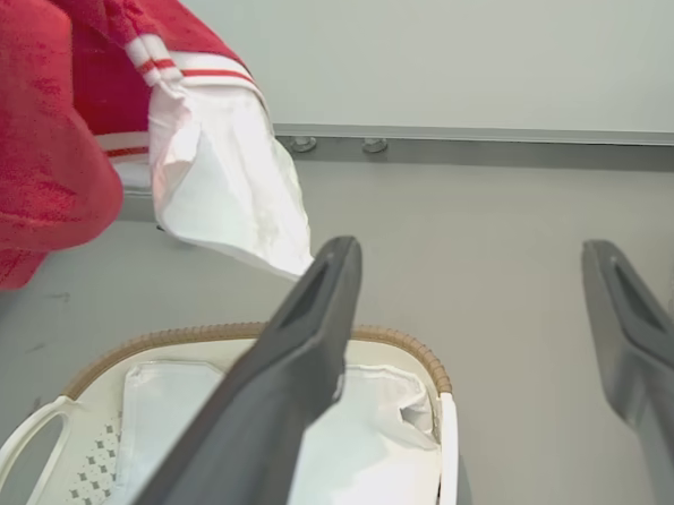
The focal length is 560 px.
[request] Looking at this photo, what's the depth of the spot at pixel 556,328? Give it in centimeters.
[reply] It's roughly 56.7 centimeters from the lens.
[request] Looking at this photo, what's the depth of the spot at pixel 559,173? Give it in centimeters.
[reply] It's roughly 72.0 centimeters from the lens.
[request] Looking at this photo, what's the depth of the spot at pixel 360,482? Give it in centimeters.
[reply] It's roughly 45.3 centimeters from the lens.
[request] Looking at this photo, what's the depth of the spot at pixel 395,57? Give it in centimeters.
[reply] It's roughly 65.8 centimeters from the lens.
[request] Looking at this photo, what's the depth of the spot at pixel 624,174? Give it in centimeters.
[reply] It's roughly 69.2 centimeters from the lens.
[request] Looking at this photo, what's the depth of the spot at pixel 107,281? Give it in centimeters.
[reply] It's roughly 77.1 centimeters from the lens.
